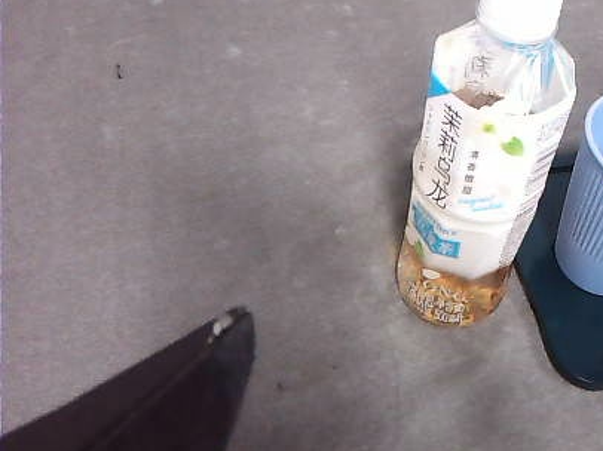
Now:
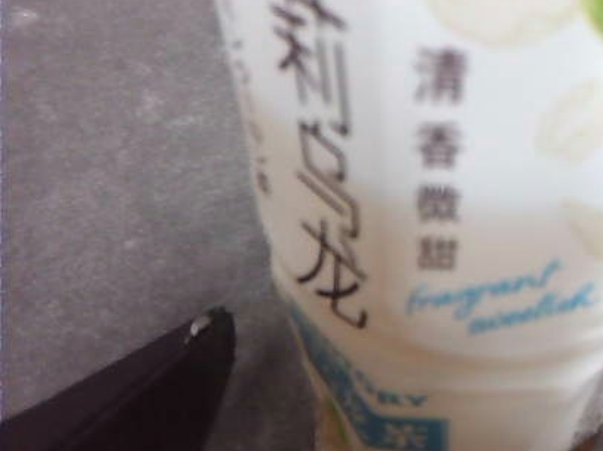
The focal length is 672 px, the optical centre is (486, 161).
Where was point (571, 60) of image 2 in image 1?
[498, 154]
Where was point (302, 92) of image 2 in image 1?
[443, 151]
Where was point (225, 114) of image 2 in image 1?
[346, 121]
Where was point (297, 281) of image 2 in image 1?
[425, 195]
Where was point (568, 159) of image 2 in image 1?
[497, 172]
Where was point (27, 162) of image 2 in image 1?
[252, 136]
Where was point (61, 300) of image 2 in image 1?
[279, 204]
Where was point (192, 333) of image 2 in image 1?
on the gripper
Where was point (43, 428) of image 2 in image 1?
on the gripper
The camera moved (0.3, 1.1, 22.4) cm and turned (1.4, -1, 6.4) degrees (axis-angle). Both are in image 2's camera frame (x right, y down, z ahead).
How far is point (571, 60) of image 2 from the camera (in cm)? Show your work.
Same point in image 1: (498, 154)
Lens distortion: small
Corrected for the turn = (498, 154) rotated by (-1.4, 1, -6.4) degrees = (510, 168)
Parallax in y = 168 - 60 = 108 px
Pixels from centre = 168 - 161 = 7 px
Depth = (focal length * move down - pixels from centre * move ahead) / parallax = (672 * 1.1 - 7 * 22.4) / 108 = (739.2 - 156.8) / 108 = 582.4 / 108 = 5.4 cm
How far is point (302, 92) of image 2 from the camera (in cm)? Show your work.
Same point in image 1: (443, 151)
Lens distortion: small
Corrected for the turn = (443, 151) rotated by (-1.4, 1, -6.4) degrees = (455, 172)
Parallax in x = 455 - 302 = 153 px
Pixels from centre = 455 - 486 = -31 px
Depth = (focal length * move right - pixels from centre * move ahead) / parallax = (672 * 0.3 - (-31) * 22.4) / 153 = (201.6 - (-694.4)) / 153 = 896 / 153 = 5.9 cm
